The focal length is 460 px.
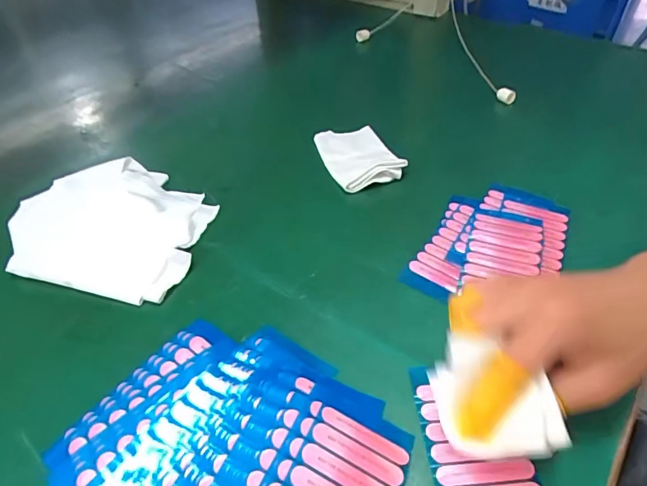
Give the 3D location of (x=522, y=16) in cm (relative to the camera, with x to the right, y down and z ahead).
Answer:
(40.1, -45.6, 92.6)

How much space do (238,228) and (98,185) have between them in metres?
0.137

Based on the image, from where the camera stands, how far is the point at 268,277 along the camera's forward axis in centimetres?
34.9

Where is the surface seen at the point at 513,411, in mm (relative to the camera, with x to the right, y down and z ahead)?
(95, 84, 229)

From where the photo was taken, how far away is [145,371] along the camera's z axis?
28.8cm

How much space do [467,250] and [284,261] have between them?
143mm

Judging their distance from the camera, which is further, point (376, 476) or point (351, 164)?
point (351, 164)

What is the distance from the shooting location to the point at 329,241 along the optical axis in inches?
15.21

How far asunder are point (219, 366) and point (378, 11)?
678mm

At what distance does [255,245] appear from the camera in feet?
1.251

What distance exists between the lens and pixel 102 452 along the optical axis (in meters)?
0.245

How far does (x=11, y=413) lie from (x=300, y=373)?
6.87 inches

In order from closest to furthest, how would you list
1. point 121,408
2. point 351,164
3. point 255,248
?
point 121,408 < point 255,248 < point 351,164

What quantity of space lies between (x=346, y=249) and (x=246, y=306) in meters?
0.099

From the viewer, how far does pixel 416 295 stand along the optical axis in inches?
13.08

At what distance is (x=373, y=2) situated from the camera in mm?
773

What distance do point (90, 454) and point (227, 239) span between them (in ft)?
0.608

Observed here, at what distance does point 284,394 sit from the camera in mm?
261

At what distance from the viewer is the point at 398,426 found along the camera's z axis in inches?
10.40

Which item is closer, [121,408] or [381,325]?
[121,408]

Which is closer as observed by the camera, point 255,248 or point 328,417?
point 328,417

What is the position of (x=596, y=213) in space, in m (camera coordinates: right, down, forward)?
(0.237, -0.026, 0.399)

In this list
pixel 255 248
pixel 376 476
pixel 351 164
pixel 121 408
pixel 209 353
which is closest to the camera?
pixel 376 476
